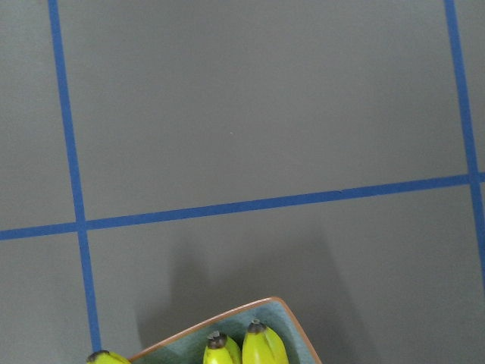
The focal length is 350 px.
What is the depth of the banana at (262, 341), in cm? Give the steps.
True size ≈ 3.3 cm
Edges: (243, 341), (282, 341)
Size in the image = 282 - 243 = 39 px
Distance = focal length * true size / size in the image = 350 * 3.3 / 39 = 29.6 cm
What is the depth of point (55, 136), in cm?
36.8
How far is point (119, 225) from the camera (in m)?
0.366
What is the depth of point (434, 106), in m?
0.353
